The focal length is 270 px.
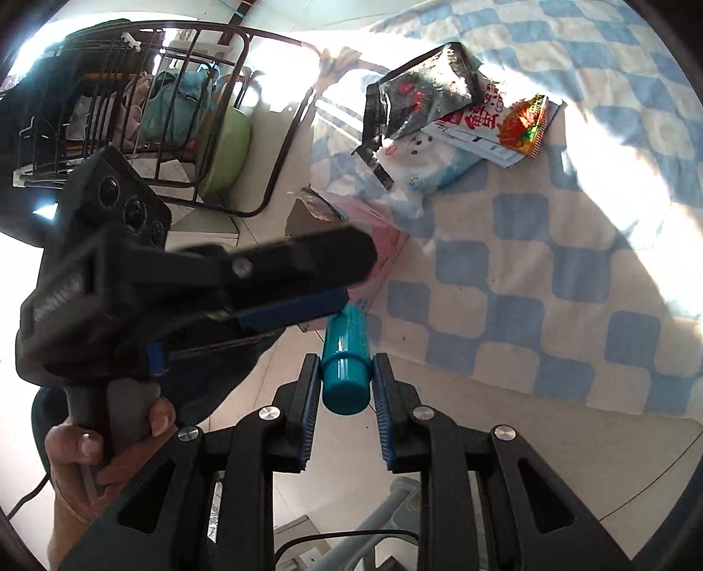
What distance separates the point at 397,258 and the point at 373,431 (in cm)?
25.3

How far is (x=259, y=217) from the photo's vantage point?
626 mm

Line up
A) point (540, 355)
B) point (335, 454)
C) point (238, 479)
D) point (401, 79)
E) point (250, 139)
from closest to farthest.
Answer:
point (238, 479), point (540, 355), point (401, 79), point (335, 454), point (250, 139)

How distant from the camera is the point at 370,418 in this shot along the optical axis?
37.4 centimetres

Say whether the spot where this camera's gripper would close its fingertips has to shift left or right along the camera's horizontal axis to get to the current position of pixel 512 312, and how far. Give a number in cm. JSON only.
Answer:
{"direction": "right", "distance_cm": 16.0}

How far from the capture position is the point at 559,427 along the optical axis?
7.14 inches

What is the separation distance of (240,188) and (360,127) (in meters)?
0.505

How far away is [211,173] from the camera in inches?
26.22

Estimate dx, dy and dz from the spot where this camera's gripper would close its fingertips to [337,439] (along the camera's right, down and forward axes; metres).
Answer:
(-0.017, 0.218, 0.301)

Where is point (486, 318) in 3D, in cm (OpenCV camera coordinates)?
(14.2, 2.4, 24.9)

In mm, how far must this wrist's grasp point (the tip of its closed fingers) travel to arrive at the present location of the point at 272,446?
64

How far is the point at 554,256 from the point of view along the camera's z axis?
0.193 meters

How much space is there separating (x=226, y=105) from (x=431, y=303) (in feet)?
1.819

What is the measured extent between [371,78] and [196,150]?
913mm

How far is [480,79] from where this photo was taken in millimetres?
204

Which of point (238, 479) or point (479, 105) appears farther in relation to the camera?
point (479, 105)

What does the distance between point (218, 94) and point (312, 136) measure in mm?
758

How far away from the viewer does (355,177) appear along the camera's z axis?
14.72 inches

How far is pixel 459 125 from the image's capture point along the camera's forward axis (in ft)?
0.738

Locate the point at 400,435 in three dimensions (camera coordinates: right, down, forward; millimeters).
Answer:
(17, 44, 75)

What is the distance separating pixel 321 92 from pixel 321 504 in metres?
0.893

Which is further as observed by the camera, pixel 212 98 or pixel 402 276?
pixel 212 98

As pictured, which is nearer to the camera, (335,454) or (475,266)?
(475,266)

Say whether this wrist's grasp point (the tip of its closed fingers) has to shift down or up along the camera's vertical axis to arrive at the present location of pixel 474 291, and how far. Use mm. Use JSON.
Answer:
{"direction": "up", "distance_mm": 40}

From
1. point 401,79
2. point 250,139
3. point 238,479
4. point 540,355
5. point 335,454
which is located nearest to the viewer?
point 238,479

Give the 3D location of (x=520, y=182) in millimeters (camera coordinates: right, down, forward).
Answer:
(170, -111, 210)

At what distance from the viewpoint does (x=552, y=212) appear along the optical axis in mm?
189
